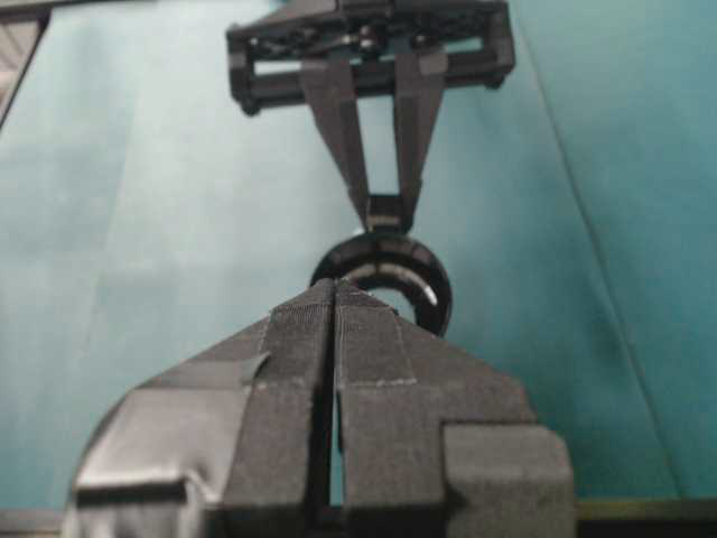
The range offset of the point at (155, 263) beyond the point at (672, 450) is 11.2 centimetres.
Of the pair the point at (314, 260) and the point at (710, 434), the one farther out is the point at (314, 260).
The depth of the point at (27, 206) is 54.4 centimetres.
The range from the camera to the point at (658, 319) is 43.8 centimetres.
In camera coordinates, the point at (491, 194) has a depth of 51.4 centimetres.
